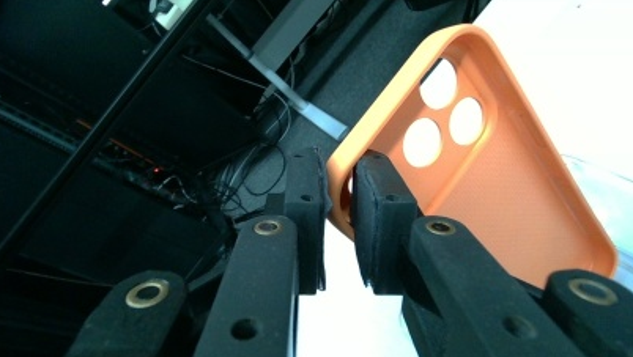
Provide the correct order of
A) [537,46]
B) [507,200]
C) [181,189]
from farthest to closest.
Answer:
[181,189]
[537,46]
[507,200]

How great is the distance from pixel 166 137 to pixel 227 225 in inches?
19.86

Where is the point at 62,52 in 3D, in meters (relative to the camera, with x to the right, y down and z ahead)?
(-0.930, -0.461, 1.233)

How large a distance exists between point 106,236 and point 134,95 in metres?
0.55

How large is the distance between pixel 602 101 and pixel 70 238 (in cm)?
122.3

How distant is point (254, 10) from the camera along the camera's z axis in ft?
4.67

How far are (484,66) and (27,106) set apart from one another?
168.1 centimetres

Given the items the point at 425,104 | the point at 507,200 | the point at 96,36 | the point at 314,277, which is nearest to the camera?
the point at 314,277

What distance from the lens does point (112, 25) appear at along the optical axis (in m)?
1.17

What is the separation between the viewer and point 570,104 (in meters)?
0.22

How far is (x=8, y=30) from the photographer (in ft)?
3.79

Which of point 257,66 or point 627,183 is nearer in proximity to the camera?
point 627,183

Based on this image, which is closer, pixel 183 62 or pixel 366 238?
pixel 366 238

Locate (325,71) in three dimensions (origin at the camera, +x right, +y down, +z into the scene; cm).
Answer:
(4.3, -53.4, 170.2)

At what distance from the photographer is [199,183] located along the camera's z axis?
172.0 cm

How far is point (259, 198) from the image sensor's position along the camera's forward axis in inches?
59.85

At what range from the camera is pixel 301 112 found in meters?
1.58

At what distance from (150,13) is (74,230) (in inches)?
30.18

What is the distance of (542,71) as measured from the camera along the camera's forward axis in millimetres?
245

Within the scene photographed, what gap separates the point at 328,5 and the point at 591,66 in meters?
1.45

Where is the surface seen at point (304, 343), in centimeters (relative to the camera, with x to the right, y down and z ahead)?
(-0.9, 12.7, 26.1)

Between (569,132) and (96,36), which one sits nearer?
(569,132)

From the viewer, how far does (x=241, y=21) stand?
4.586 feet
